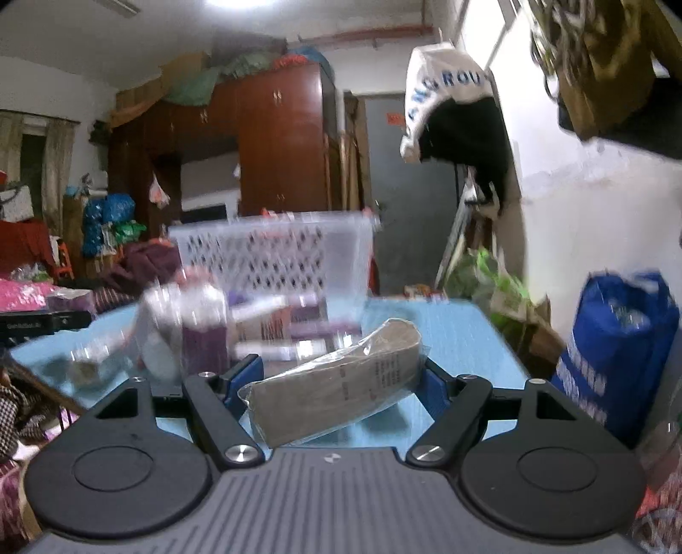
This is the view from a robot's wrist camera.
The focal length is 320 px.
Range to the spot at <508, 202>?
1.25 m
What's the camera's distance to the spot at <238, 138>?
2.58 m
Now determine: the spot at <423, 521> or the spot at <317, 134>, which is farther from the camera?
the spot at <317, 134>
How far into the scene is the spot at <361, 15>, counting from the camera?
2.42 m
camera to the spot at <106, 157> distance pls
3.12 m
